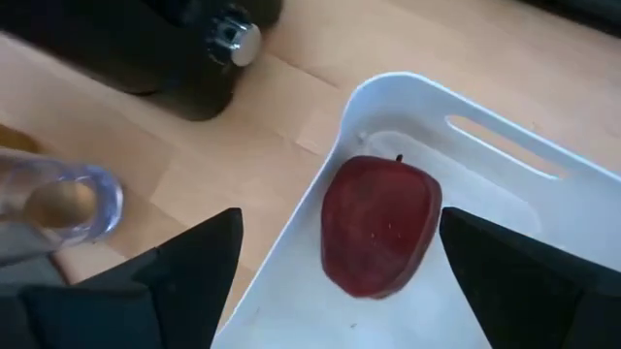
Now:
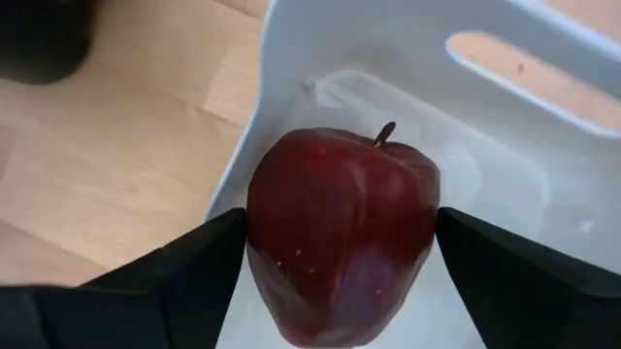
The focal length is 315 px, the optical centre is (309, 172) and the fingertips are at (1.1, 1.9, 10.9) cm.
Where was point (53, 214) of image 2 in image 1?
[190, 204]
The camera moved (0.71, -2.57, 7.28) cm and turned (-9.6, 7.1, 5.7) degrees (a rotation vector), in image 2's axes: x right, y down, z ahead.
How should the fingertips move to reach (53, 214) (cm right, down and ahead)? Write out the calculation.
Same point in image 1: (190, 204)
Lens distortion: small
With the camera's turn undone = (190, 204) rotated by (9.6, -7.1, -5.7) degrees = (145, 166)
Parallax in x = 145 - 53 = 92 px
Pixels from centre = 145 - 309 = -164 px
Depth = (focal length * move right - pixels from centre * move ahead) / parallax = (315 * 0.71 - (-164) * 7.28) / 92 = (223.65 - (-1193.92)) / 92 = 1417.57 / 92 = 15.4 cm
Right of the camera: about -12.7 cm
Down from the camera: about 2.1 cm
From the fingertips = (right, down, depth) - fingertips = (-12.7, 2.1, 15.4) - (1.1, 1.9, 10.9) = (-13.8, 0.2, 4.5) cm
Between the fingers? no
